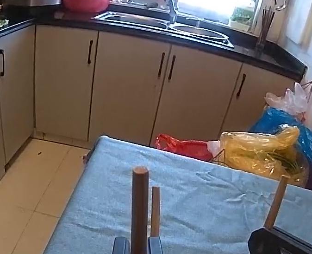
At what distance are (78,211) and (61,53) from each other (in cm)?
124.0

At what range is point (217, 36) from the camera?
5.160ft

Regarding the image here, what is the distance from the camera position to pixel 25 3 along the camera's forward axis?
1250 mm

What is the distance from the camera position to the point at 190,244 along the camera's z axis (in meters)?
0.386

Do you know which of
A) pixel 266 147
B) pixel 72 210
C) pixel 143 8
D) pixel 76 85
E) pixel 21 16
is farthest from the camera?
pixel 143 8

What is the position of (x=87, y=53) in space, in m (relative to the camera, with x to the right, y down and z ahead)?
(-0.350, -0.392, 1.436)

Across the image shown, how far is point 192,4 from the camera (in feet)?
6.084

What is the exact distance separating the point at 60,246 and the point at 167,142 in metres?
0.695

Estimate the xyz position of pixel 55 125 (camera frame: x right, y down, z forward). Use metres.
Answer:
(-0.613, -0.022, 1.677)

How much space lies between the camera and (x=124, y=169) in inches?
19.73

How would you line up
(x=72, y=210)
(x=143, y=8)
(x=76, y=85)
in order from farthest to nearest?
(x=143, y=8)
(x=76, y=85)
(x=72, y=210)

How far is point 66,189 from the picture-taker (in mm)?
1394

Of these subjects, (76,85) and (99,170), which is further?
(76,85)

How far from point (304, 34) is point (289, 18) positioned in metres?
0.298

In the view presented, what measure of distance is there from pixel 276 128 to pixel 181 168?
0.578m

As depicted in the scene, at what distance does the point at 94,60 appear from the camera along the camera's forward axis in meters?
1.453

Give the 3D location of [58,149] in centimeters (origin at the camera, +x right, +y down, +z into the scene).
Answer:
(-59.4, 12.9, 166.5)

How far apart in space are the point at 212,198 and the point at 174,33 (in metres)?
1.109

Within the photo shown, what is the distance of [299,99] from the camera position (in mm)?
1181

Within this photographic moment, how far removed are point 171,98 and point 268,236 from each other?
1.392m

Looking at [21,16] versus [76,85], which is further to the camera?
[76,85]

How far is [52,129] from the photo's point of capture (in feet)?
5.548
